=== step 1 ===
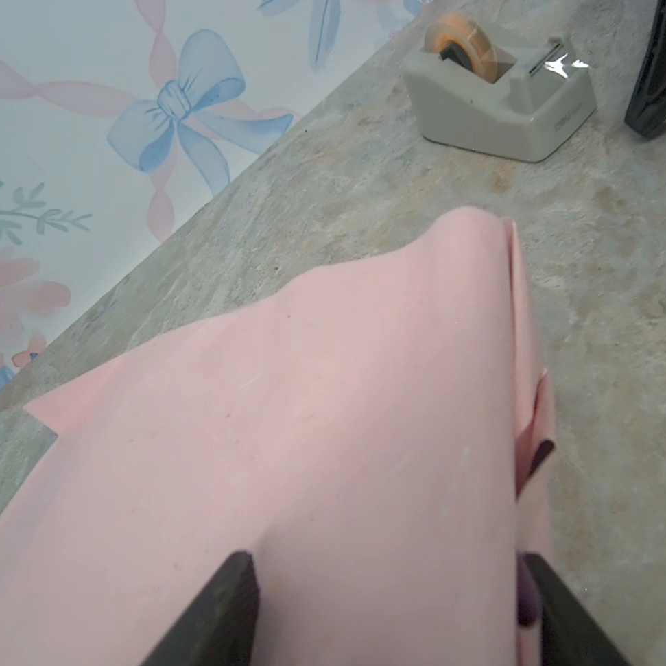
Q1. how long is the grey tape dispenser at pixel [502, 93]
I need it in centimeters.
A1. 12.1 cm.

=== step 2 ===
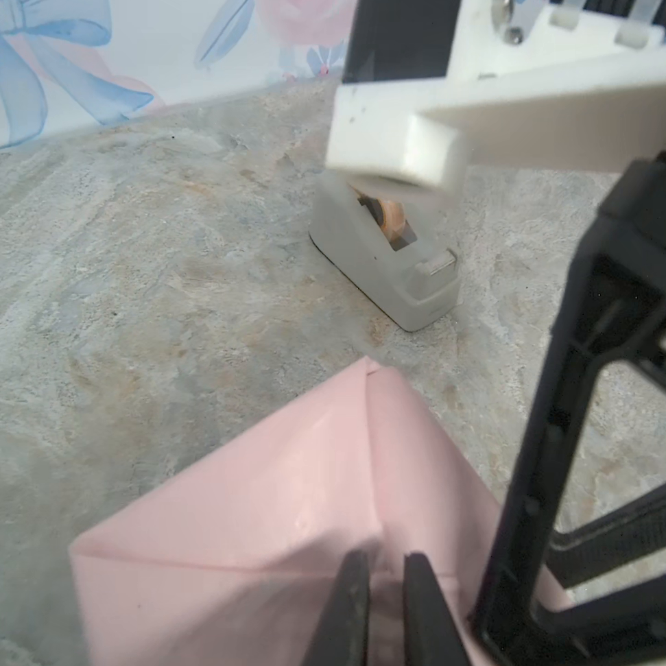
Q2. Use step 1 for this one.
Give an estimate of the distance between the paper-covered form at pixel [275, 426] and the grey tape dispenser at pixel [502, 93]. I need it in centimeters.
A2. 21.8 cm.

